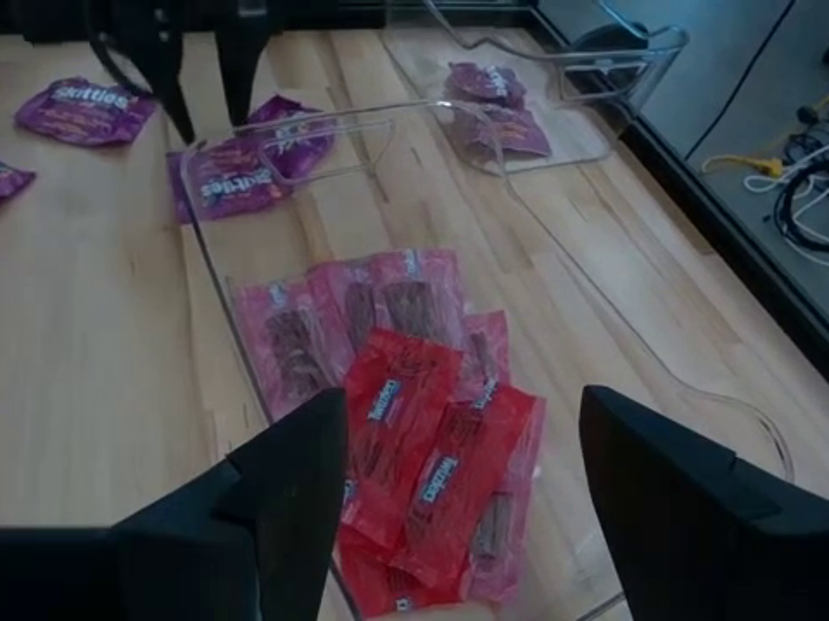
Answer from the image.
<question>Is the separation between the red candy packet located at <403, 373> and the tool tip below 480 mm? Write 1 for yes and 0 for no.</question>
<answer>1</answer>
